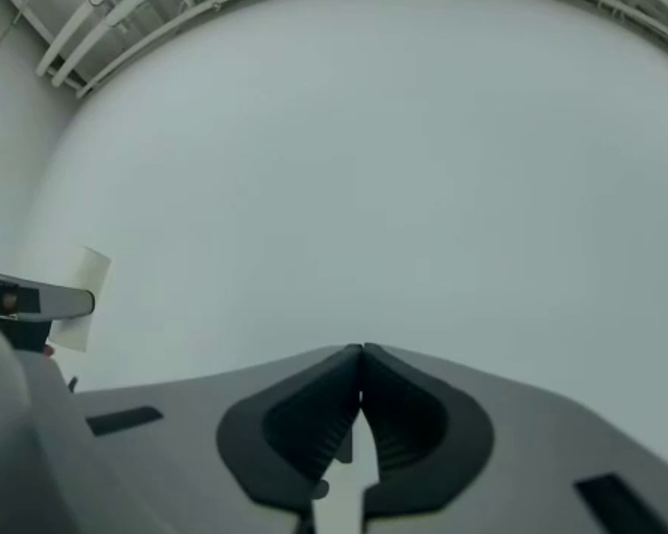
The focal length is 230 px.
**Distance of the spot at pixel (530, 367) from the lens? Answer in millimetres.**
203 millimetres

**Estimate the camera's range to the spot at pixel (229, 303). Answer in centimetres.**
30.5 centimetres

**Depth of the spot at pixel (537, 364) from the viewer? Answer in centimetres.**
20.0 centimetres

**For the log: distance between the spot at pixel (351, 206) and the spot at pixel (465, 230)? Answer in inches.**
5.9 inches

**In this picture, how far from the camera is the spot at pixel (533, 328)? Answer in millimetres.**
208 millimetres

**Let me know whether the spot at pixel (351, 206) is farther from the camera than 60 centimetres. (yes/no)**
no

